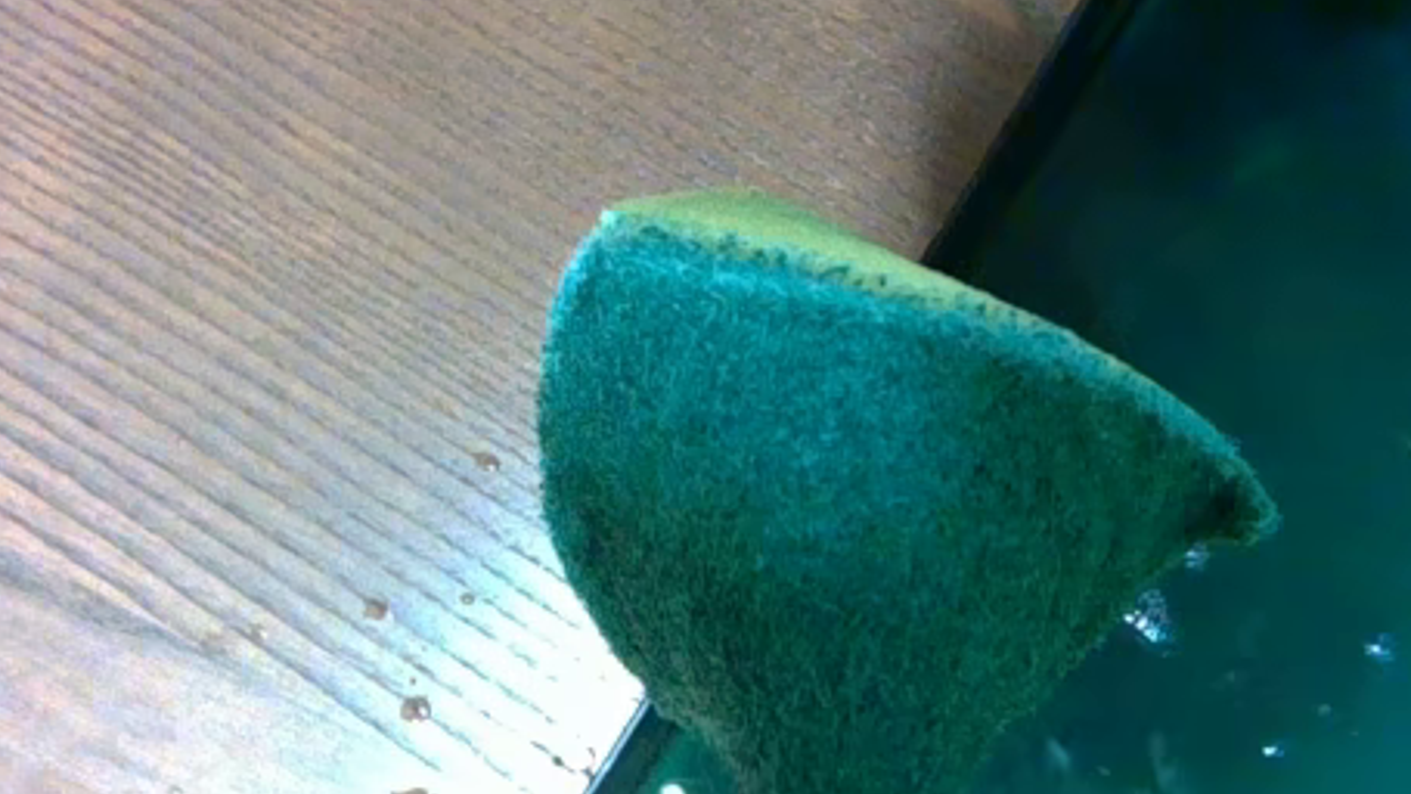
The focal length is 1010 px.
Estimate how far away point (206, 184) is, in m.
0.193
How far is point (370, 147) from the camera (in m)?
0.190
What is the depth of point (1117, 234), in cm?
18.5
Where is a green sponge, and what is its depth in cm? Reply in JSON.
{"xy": [882, 488], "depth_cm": 7.4}
